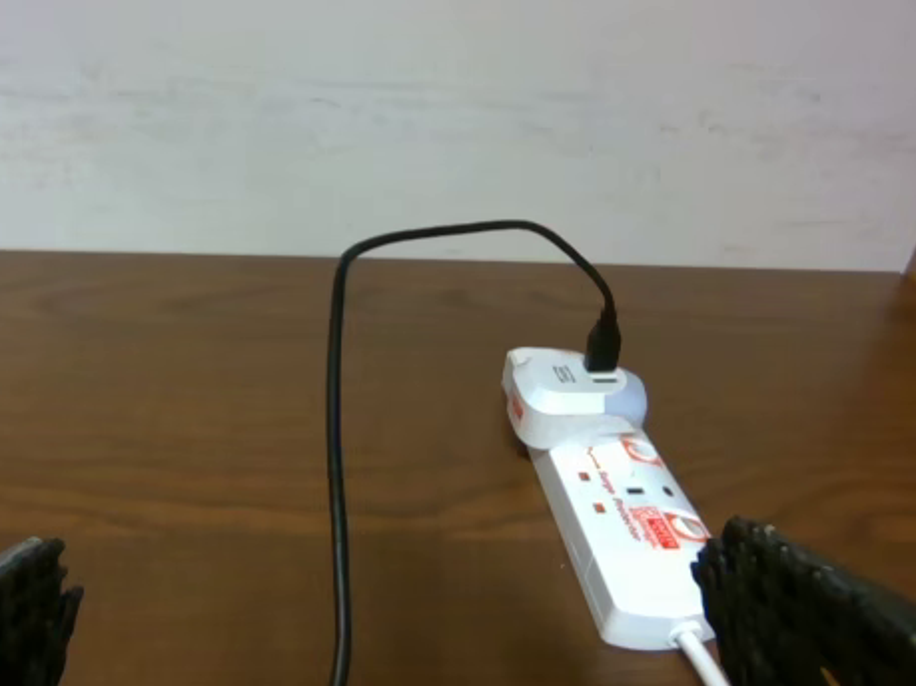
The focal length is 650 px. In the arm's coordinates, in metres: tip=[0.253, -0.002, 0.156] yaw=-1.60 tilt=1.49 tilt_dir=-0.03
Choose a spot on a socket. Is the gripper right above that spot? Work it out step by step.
Socket: pixel (633, 537)
Where the gripper would land: below the image
Error right in the image ≈ 0.124 m
Error up in the image ≈ 0.152 m
Image right, in the arm's axes = (cos(yaw), sin(yaw)) = (cos(-1.60), sin(-1.60)) = (-0.029, -1.000)
Image up, in the arm's axes = (-sin(yaw), cos(yaw)) = (1.000, -0.029)
Move = error right × image right + error up × image up = 0.124 × (-0.029, -1.000) + 0.152 × (1.000, -0.029) = (0.148, -0.128) m
New position = tip + move = (0.253, -0.002) + (0.148, -0.128) = (0.401, -0.130) m
Distance to move = √(0.148² + (-0.128)²) = 0.196 m
Lined up (within 0.02 m)? 0.196 ≥ 0.02, so no
